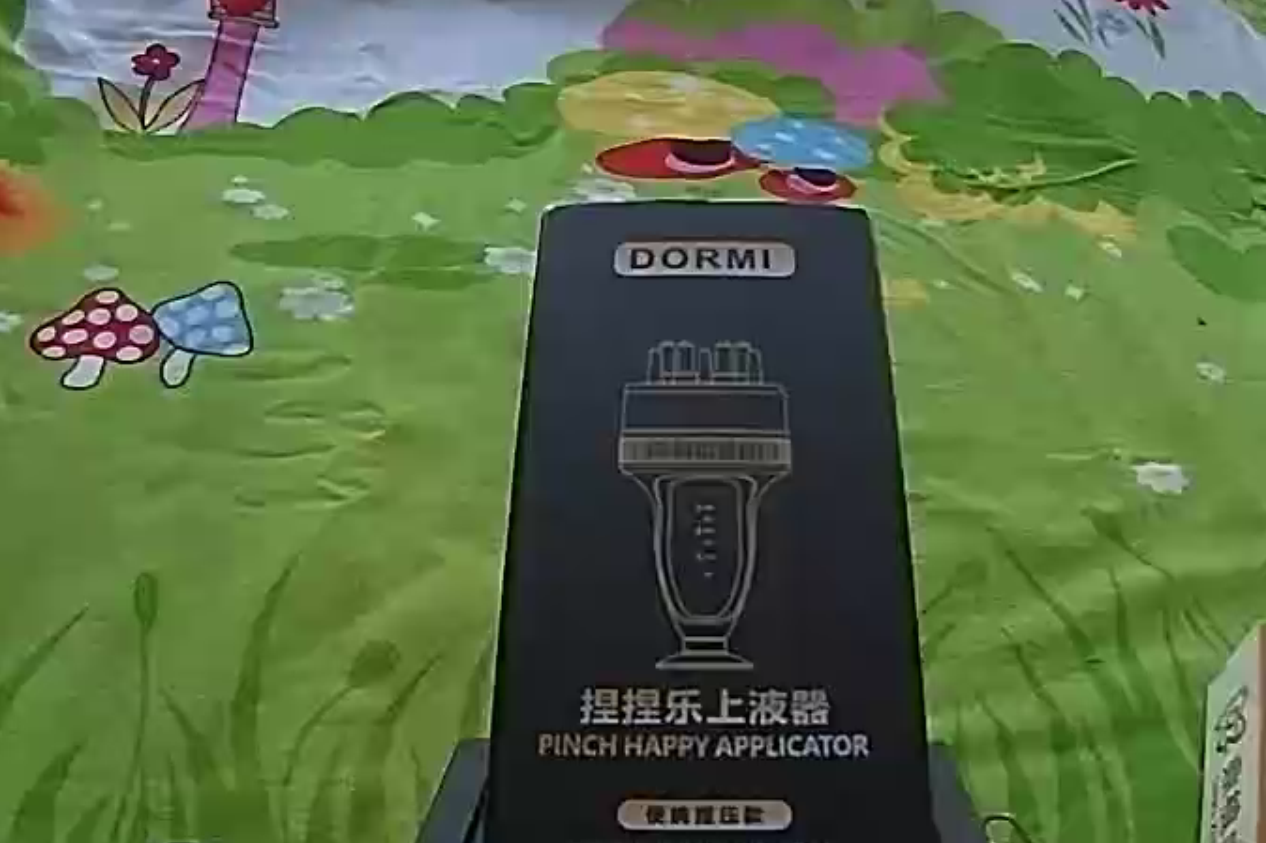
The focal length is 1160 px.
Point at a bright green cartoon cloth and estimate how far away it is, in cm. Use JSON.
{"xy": [62, 258], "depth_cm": 30.5}
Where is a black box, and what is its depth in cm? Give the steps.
Location: (710, 680)
Opposite edges: (504, 593), (914, 606)
Span in pixels = √((914 - 504)² + (606 - 593)²) = 410 px
Real span ≈ 3.7 cm
Distance from the camera = focal length · real span / span in pixels = 1160 · 3.7 / 410 = 10.5 cm
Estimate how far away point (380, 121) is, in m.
0.388
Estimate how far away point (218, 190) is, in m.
0.342
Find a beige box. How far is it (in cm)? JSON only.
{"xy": [1253, 798], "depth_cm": 22.7}
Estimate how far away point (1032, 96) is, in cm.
49.0
